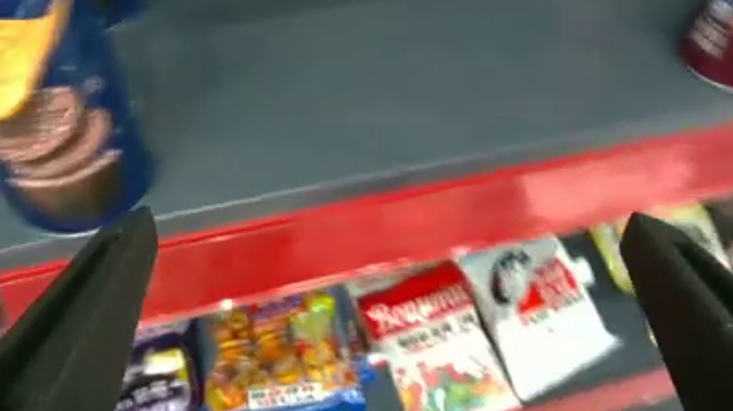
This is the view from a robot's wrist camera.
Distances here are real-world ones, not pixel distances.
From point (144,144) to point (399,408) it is 0.434 m.
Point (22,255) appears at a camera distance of 0.234 m.
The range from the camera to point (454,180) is 0.279 m.
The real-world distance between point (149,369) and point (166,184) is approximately 0.416 m.
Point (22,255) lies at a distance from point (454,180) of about 0.187 m.
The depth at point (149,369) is 0.612 m.
